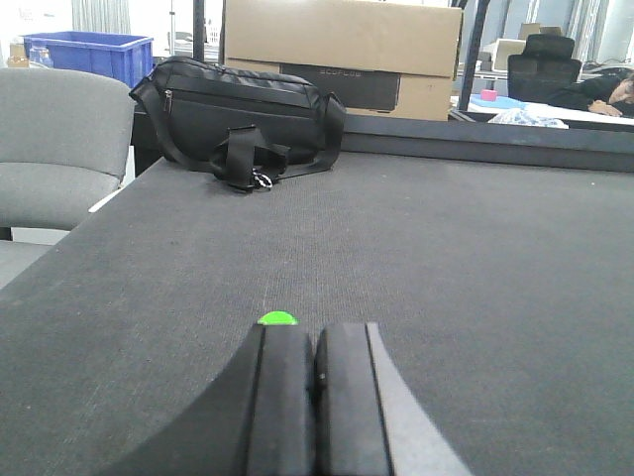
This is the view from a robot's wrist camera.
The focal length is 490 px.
[request] distance the belt at (x=240, y=159) and the grey chair at (x=59, y=139)
Answer in inches. Return JSON.
[reply] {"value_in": 28.8}
[request] Range to the blue bin at (x=90, y=55) (inches)? Return JSON.
[reply] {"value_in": 58.1}
[request] Of the two, the grey chair at (x=59, y=139) and the belt at (x=240, y=159), which is closest to the camera? Return JSON.
[reply] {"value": "belt"}
[request] The spot at pixel (x=516, y=157) vs the spot at pixel (x=32, y=450): is the first one farther from the camera? Return JSON.
[reply] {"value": true}
[request] Report the point-to-point distance between the spot at pixel (x=32, y=450) and the blue bin at (x=90, y=55). Answer in inches. Return JSON.
[reply] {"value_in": 56.4}
[request] Does the spot at pixel (x=26, y=54) lie farther from the camera than the spot at pixel (x=162, y=281)? Return JSON.
[reply] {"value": true}
[request] Which object lies further away from the lens, the spot at pixel (x=240, y=15) or the spot at pixel (x=80, y=113)? Return JSON.
[reply] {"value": "spot at pixel (x=80, y=113)"}
